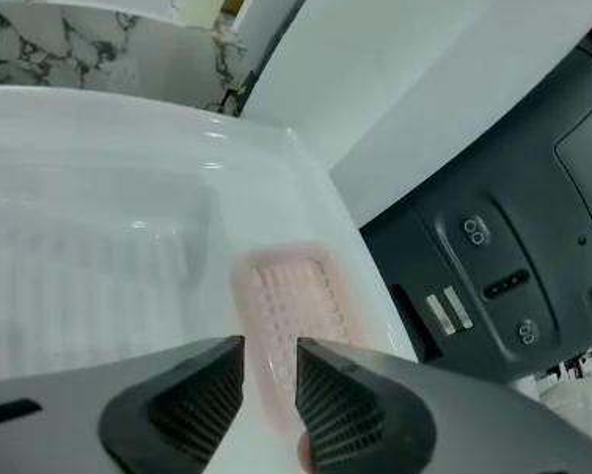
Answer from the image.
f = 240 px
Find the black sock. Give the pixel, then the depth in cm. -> I can't spot any black sock.
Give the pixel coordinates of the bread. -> This photo doesn't show any bread.
Quick one: depth of the spot at x=317, y=426? -> It's 9.1 centimeters away.
